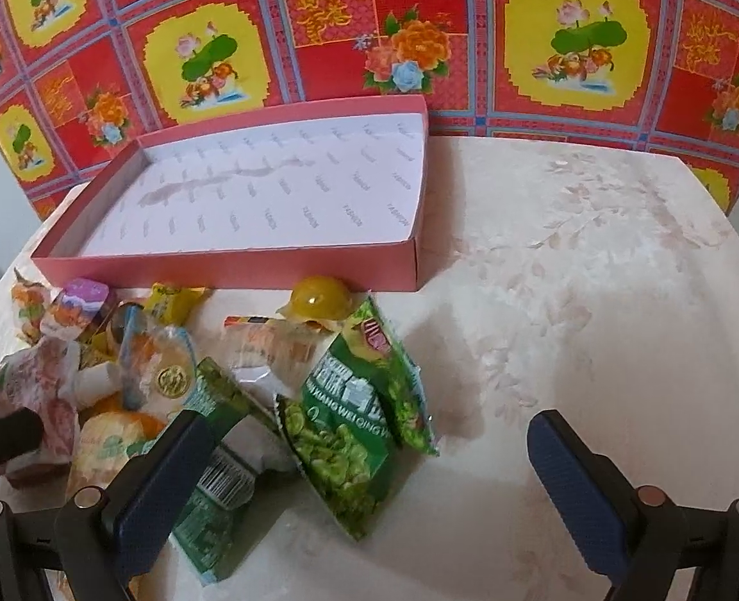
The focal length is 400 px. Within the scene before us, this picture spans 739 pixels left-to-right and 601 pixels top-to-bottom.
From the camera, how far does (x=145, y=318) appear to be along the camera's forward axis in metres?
0.164

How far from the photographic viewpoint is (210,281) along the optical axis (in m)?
0.199

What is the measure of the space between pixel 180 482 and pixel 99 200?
305mm

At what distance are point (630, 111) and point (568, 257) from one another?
17.4 centimetres

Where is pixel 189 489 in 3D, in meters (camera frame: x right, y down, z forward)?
(-0.048, 0.050, 0.089)

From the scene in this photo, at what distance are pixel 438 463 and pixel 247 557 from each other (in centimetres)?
8.0

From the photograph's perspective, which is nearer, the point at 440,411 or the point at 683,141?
the point at 440,411

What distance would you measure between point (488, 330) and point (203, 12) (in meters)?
0.304

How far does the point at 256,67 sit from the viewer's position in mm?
264

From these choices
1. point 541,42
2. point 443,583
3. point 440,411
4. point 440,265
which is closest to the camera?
point 443,583

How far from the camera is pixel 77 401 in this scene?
0.143 m

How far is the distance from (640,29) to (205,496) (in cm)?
36.6

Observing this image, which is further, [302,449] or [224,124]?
[224,124]

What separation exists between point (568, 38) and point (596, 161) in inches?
3.74

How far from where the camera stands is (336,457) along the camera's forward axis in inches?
4.72

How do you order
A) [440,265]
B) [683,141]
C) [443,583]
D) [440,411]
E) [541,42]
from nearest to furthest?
1. [443,583]
2. [440,411]
3. [440,265]
4. [541,42]
5. [683,141]

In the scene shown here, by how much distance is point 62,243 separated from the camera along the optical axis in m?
0.243

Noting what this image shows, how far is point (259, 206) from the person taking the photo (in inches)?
9.83

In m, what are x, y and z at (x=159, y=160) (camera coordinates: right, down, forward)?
(-0.207, -0.138, 0.332)

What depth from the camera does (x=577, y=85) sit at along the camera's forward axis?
23.6cm

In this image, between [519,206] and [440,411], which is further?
[519,206]

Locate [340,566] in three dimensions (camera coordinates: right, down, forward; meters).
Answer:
(-0.010, 0.091, 0.113)

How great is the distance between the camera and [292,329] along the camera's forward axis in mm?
164
